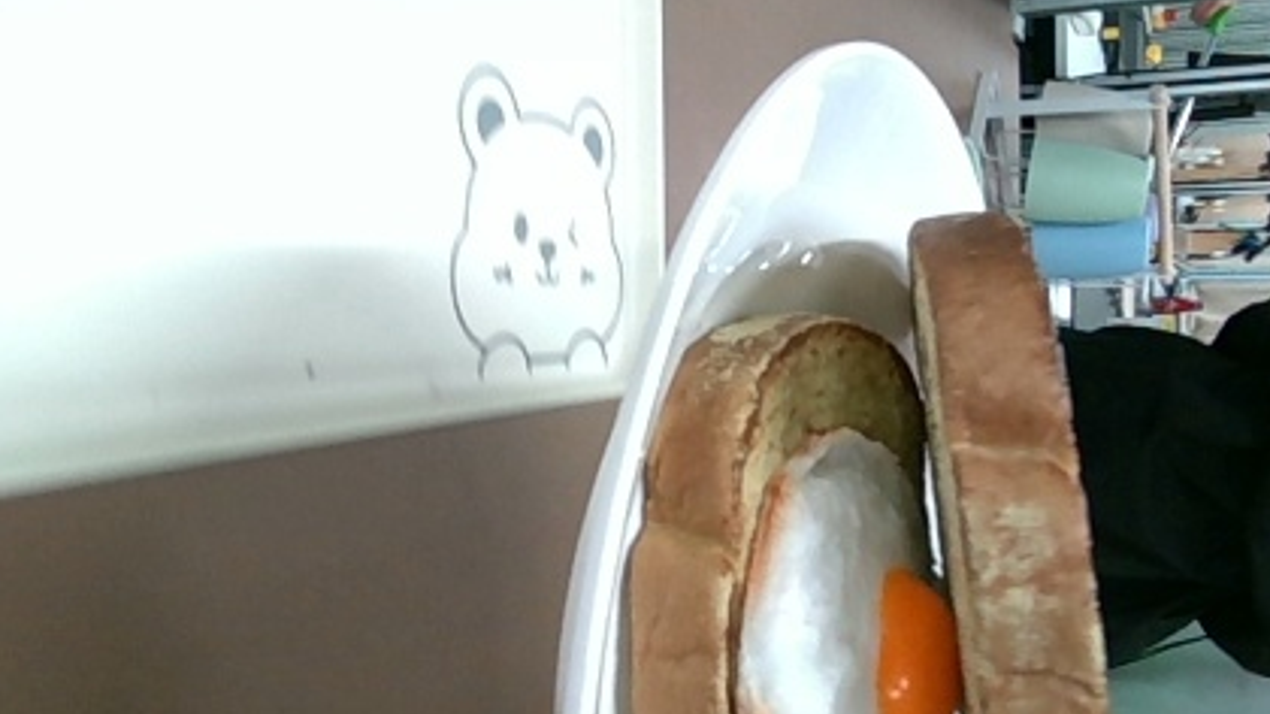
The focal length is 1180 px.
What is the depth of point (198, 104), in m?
0.269
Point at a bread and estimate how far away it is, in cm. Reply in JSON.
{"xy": [1014, 515], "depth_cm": 18.0}
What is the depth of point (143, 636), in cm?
26.1
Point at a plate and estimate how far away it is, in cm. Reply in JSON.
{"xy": [851, 152], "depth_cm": 22.8}
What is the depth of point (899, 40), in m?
0.865
